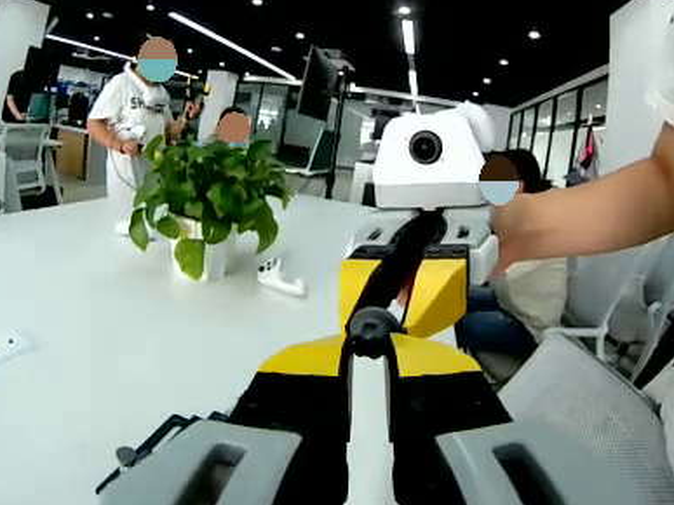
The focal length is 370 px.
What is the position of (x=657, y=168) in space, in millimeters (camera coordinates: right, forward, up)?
(332, 266, 68)

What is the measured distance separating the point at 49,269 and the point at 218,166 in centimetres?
43.2

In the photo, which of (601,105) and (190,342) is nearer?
(190,342)

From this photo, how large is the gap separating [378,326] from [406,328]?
15 mm

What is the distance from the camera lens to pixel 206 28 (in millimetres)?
4277

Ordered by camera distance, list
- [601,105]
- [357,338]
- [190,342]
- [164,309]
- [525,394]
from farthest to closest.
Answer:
1. [601,105]
2. [164,309]
3. [190,342]
4. [525,394]
5. [357,338]

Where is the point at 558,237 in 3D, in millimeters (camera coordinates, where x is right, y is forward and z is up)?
(204, 298, 6)

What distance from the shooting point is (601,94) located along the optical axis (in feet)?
9.387

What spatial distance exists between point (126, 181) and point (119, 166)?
0.079 meters

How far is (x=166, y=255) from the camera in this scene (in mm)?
817

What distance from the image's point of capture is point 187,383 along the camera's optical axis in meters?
0.432

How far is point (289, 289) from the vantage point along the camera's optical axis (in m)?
0.740

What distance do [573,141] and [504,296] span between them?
3362mm

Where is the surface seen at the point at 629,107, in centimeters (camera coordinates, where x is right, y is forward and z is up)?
(211.4, 186.2, 93.1)

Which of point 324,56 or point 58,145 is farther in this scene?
point 58,145

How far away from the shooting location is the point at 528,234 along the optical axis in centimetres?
29.7

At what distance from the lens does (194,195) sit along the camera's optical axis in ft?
2.150

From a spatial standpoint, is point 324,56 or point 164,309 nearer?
point 164,309

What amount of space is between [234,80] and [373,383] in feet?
18.240

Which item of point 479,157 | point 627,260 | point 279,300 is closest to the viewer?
point 479,157

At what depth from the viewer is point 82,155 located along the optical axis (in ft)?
12.204

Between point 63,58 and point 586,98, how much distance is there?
766.0 cm

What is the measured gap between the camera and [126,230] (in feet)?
2.870
